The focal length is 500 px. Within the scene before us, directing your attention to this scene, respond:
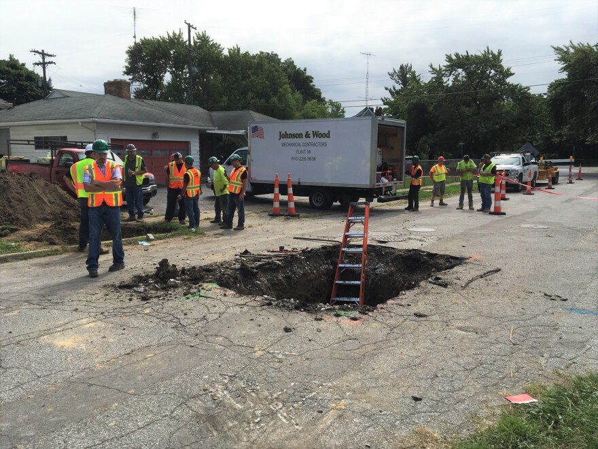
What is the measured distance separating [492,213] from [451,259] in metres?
7.47

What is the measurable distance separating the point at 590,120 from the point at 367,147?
116ft

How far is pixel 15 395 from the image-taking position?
3.79 metres

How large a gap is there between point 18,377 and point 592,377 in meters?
4.59

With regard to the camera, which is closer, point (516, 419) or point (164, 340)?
point (516, 419)

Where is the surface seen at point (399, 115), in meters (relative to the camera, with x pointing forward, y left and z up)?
(55.19, -11.22, 12.05)

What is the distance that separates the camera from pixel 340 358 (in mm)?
4461

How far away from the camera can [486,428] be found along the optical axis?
3.30 metres

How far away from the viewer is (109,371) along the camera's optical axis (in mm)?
4195

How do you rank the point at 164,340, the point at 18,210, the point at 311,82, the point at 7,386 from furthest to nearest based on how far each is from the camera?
the point at 311,82
the point at 18,210
the point at 164,340
the point at 7,386

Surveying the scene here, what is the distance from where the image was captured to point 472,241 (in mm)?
10273

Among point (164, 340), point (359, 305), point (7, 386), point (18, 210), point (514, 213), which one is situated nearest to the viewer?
point (7, 386)

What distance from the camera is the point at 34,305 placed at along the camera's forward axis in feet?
19.6

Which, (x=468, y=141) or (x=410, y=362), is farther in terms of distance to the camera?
(x=468, y=141)

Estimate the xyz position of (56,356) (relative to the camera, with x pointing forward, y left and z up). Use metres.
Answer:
(4.48, 2.19, -1.19)

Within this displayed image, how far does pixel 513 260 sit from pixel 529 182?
1918 centimetres

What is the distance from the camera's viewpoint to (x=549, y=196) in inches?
847

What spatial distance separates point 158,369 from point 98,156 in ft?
14.4

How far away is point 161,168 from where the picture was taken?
25.8 meters

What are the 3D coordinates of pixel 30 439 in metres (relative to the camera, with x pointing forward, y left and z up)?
(3.23, 1.75, -1.40)

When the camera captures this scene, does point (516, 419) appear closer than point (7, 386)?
Yes

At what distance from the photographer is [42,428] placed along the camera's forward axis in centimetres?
335

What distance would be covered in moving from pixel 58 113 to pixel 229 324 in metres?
22.0
